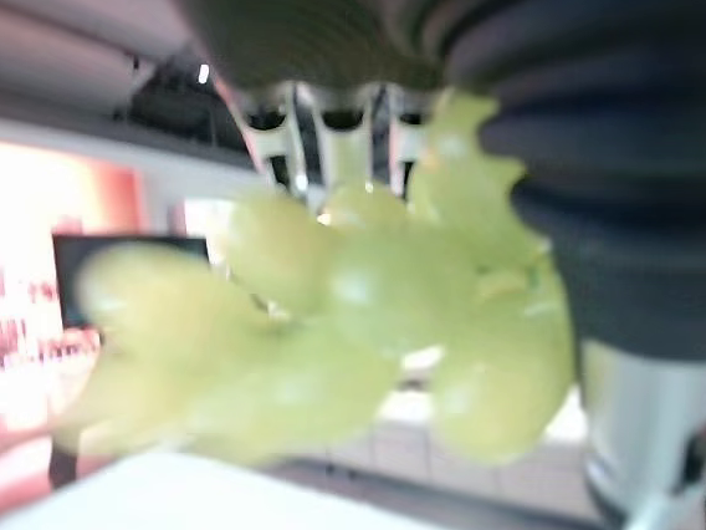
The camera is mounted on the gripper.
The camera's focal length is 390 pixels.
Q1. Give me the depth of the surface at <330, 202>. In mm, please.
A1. 90

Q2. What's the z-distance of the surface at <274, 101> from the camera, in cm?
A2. 8.0

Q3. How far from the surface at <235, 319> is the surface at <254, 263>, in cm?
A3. 1.3

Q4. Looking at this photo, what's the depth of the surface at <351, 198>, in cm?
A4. 8.9

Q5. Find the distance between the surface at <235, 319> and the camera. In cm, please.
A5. 7.4

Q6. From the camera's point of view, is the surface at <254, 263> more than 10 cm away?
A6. No

